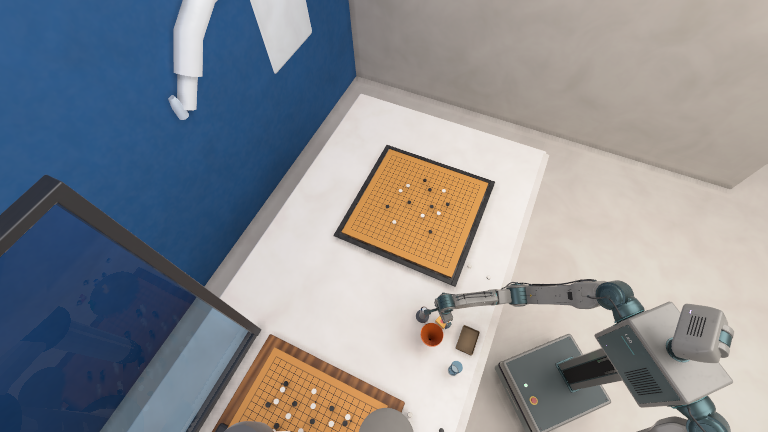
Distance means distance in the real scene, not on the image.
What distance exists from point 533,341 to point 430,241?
1209 mm

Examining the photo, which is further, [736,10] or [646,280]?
[646,280]

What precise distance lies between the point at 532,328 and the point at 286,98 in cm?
262.3

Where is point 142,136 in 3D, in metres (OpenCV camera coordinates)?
(-1.277, -0.420, 1.953)

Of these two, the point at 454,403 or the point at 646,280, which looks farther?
the point at 646,280

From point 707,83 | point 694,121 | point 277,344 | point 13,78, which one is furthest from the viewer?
point 694,121

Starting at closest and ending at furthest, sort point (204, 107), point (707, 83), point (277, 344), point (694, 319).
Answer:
point (694, 319)
point (277, 344)
point (204, 107)
point (707, 83)

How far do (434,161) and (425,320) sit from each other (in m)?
1.061

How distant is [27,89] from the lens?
1429mm

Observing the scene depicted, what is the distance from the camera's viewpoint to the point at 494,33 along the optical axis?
3043 mm

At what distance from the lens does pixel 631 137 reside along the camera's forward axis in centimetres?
327.5

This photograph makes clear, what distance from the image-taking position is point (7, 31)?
131.6 centimetres

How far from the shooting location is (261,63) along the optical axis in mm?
2601

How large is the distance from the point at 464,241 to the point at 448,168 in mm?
544

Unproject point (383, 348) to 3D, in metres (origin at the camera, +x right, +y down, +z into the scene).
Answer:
(-0.003, 0.689, 1.920)

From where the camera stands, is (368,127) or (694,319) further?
(368,127)

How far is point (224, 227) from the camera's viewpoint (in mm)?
2888

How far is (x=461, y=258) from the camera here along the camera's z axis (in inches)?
83.91

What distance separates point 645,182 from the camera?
3.327 meters

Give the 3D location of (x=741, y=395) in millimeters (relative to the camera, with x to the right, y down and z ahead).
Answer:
(2391, 1201, 2471)

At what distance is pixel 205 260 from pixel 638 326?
107.10 inches

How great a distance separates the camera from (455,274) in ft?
6.836

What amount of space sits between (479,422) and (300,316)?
1.411 m
